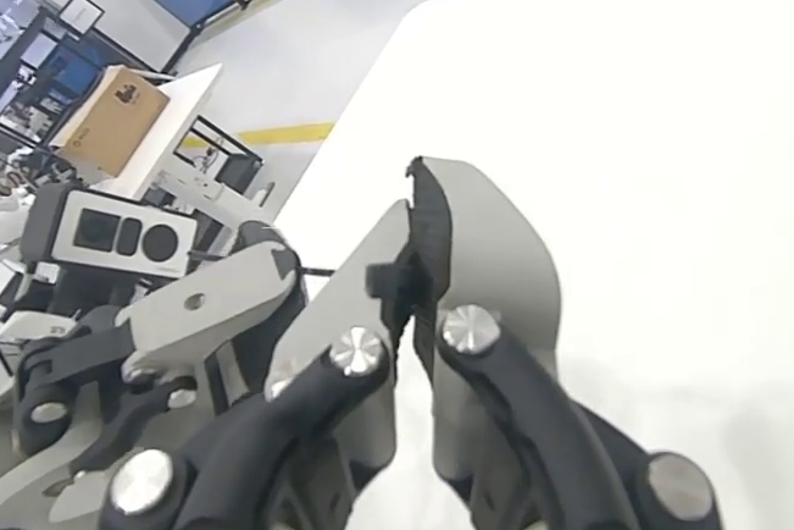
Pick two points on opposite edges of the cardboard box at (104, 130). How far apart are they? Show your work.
True size ≈ 32.1 cm
Edge pixels: (76, 168), (144, 77)
Apparent size = sqrt((144 - 76)^2 + (168 - 77)^2) = 114 px
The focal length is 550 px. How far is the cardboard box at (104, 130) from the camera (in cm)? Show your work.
Depth = focal length * true size / apparent size = 550 * 32.1 / 114 = 154.9 cm
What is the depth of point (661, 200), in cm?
30.5
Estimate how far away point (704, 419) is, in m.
0.24
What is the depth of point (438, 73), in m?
0.55
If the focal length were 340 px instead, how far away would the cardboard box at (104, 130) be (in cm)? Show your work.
Depth = focal length * true size / apparent size = 340 * 32.1 / 114 = 95.7 cm
